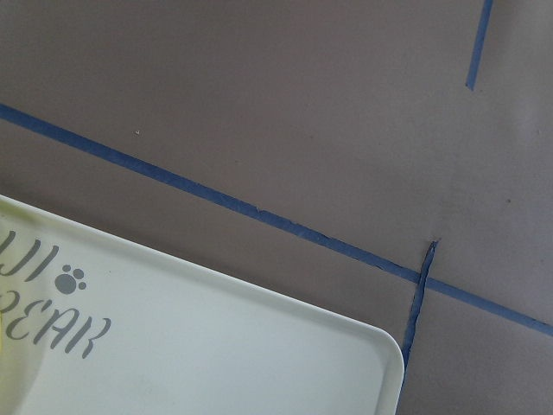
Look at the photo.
Question: Is the spot at (382,246) at less than 230 mm from the camera?
Answer: nope

Question: Of the spot at (511,176) and the spot at (223,325), which has the smaller depth?
Answer: the spot at (223,325)

Question: How much farther than the spot at (365,363) is the spot at (488,33) from the camera, in millimeters?
Answer: 98 mm

Question: Distance of the spot at (480,90) from the lens, in millimeters?
Answer: 418 mm

Question: how about the spot at (16,74), is it farther than 700 mm from the camera
Answer: nope

Question: Measure how far the spot at (480,90) and the spot at (511,176) are from each other. Use millimeters.
Answer: 96 mm

Question: distance the spot at (382,246) and the spot at (16,74)
Use millimeters.
Answer: 316 mm

